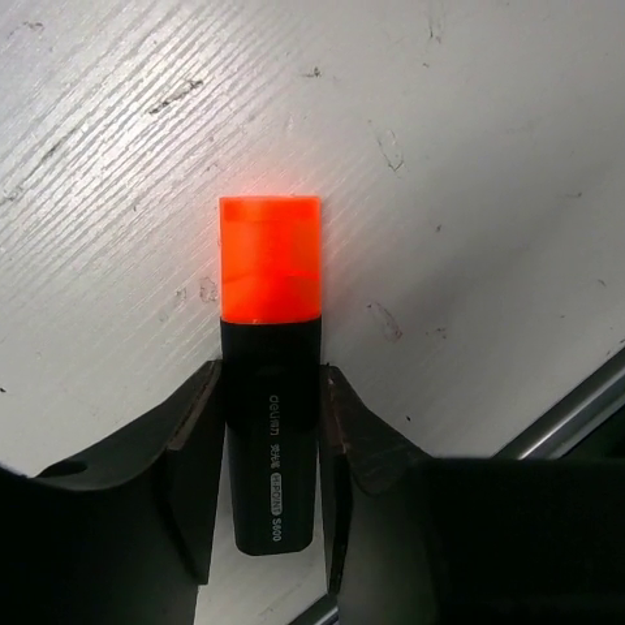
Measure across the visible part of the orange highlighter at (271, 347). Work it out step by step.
True span ≈ 10.0 cm
Opposite edges: (270, 196), (273, 553)
Span in the image = √((273 − 270)² + (553 − 196)²) = 357 px
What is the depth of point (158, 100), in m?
0.134
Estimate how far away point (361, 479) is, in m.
0.069
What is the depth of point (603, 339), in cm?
15.6
